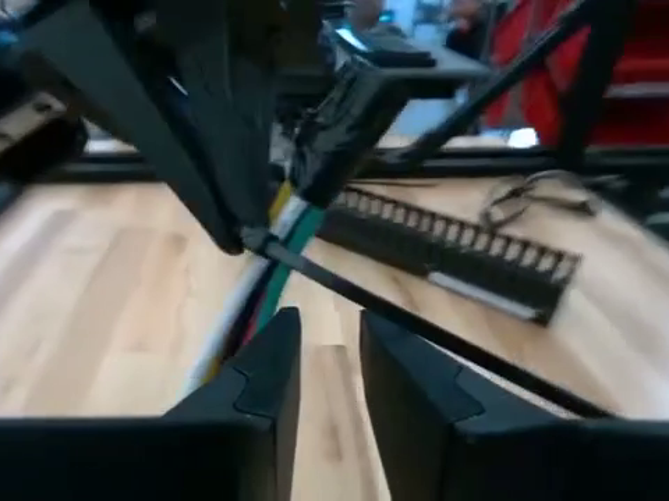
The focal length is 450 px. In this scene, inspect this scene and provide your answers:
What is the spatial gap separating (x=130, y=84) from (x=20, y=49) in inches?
1.36

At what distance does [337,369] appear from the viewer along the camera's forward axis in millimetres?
323

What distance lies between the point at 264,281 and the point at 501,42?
2705 mm

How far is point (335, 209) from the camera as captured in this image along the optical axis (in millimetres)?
449

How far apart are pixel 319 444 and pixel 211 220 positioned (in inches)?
7.76

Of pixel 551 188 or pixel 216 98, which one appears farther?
pixel 551 188

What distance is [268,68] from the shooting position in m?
0.142

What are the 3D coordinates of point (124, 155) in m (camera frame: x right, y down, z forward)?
(-0.291, -0.133, 0.602)

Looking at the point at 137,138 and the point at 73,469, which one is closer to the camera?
the point at 73,469

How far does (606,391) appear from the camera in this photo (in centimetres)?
32.6

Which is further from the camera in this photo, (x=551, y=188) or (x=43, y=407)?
(x=551, y=188)

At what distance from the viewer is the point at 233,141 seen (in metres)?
0.118

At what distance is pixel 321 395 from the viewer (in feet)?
0.985

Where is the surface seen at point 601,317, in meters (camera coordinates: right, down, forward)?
(0.225, 0.057, 0.401)

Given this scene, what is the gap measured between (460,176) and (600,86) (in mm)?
198

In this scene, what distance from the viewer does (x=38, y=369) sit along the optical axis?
298mm

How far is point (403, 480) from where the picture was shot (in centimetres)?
7.8

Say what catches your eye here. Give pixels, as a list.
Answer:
- thin dark ziptie (403, 319)
